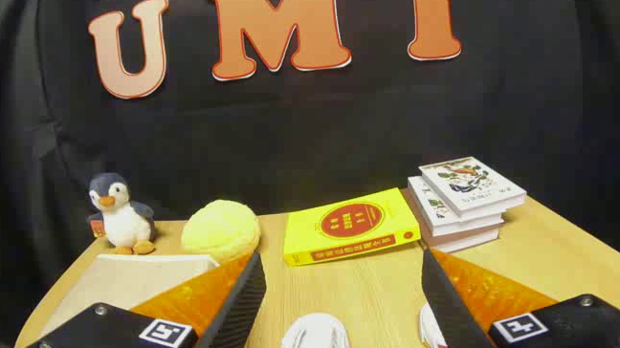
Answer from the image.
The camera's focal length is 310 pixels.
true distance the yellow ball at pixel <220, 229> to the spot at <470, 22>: 33.4 in.
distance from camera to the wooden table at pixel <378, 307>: 17.8 in.
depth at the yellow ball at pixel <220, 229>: 22.4 in.
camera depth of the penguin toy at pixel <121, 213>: 24.5 in.
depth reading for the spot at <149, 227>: 26.5 in.
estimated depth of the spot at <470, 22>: 26.6 in.
